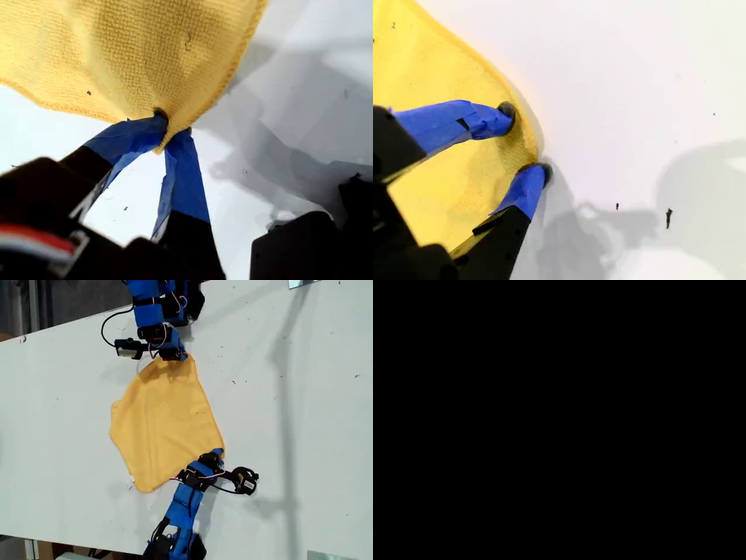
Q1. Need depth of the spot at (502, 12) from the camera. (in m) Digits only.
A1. 0.176

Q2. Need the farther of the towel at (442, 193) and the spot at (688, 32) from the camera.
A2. towel at (442, 193)

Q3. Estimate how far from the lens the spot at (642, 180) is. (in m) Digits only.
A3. 0.149

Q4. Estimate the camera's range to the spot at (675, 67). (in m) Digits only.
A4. 0.144

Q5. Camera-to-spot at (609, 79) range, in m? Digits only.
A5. 0.155

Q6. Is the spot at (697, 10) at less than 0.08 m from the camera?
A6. no

